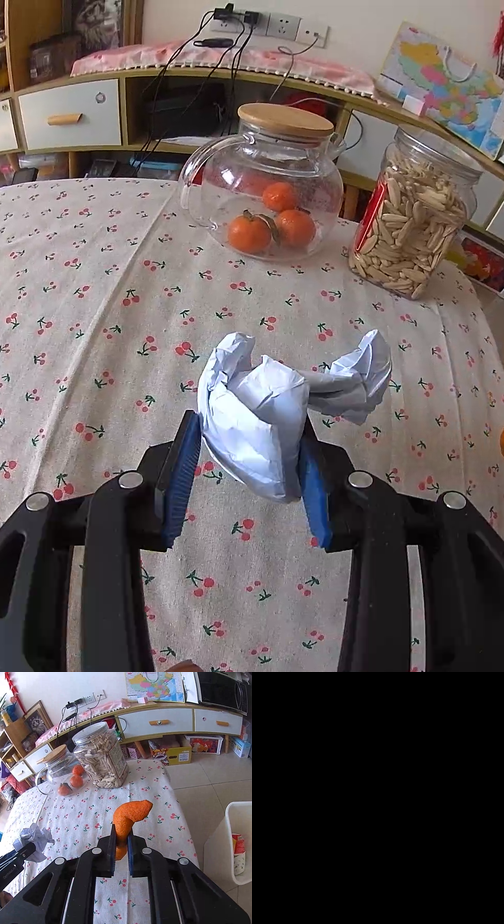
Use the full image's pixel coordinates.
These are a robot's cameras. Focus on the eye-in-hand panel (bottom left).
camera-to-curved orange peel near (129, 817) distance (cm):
10.4
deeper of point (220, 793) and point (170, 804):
point (220, 793)
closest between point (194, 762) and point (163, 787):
point (163, 787)
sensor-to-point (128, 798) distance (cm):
26.8
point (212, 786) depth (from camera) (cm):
57.7
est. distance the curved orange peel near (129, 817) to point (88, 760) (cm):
19.2
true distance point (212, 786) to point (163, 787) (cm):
52.7
